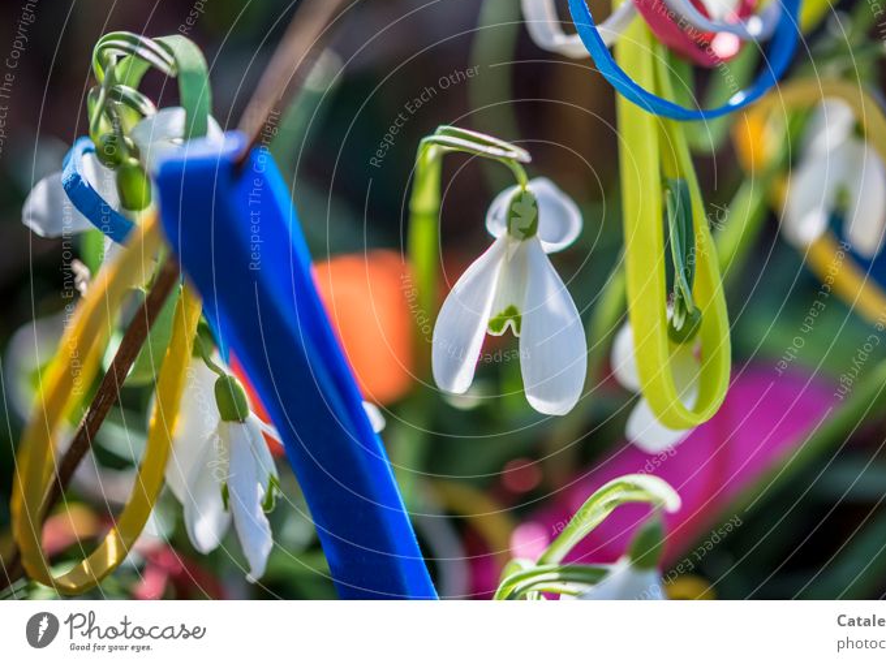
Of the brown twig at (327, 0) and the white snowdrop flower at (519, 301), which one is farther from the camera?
Out of the white snowdrop flower at (519, 301) and the brown twig at (327, 0), the one further from the camera is the brown twig.
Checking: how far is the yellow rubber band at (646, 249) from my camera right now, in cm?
Relative to the camera, the yellow rubber band at (646, 249) sits at a depth of 19.0 cm.
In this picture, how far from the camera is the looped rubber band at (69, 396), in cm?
Seen from the camera, the looped rubber band at (69, 396) lies at a depth of 19.2 cm.
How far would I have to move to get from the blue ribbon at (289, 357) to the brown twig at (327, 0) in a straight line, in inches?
The straight-line distance between the blue ribbon at (289, 357) and the brown twig at (327, 0) is 2.3 in.
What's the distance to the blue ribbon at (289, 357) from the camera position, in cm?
The blue ribbon at (289, 357) lies at roughly 17.6 cm from the camera.
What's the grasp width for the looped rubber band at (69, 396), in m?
A gripper closing on the looped rubber band at (69, 396) needs an opening of about 0.015 m.
